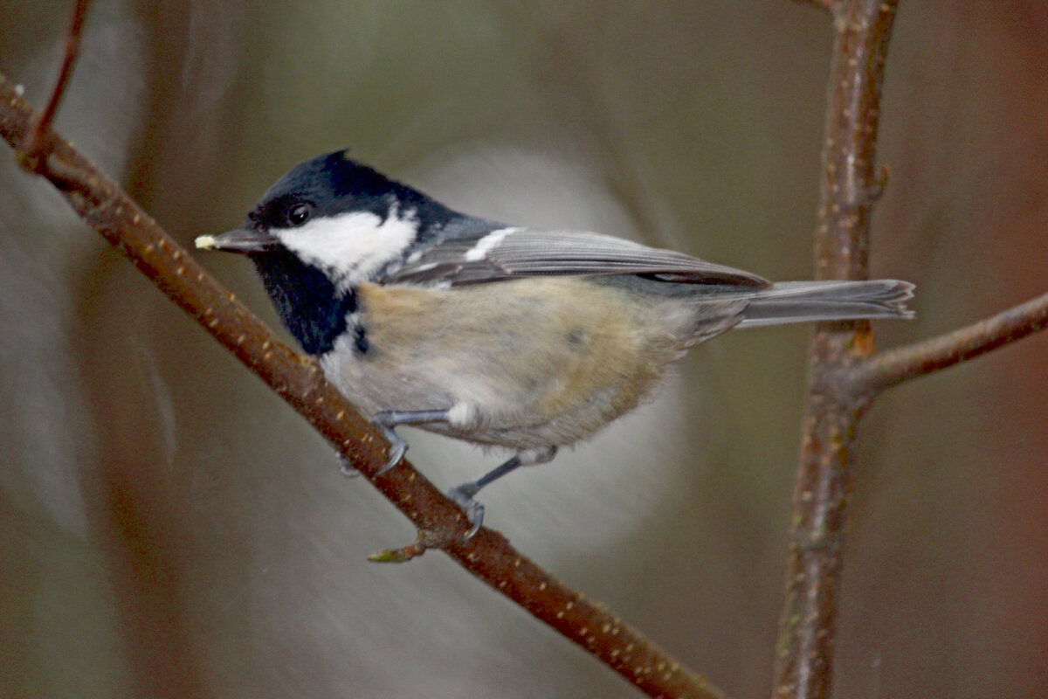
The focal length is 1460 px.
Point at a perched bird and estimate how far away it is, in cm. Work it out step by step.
Pixel: (494, 314)
Edge pixels: (196, 240), (908, 314)
Size in the image = √((908 − 196)² + (314 − 240)²) = 716 px
True size ≈ 10.8 cm
Distance from the camera = focal length × true size ÷ size in the image = 1460 × 10.8 ÷ 716 = 22.0 cm
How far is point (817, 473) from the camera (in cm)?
22.9
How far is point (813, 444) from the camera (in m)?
0.23
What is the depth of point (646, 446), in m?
0.29
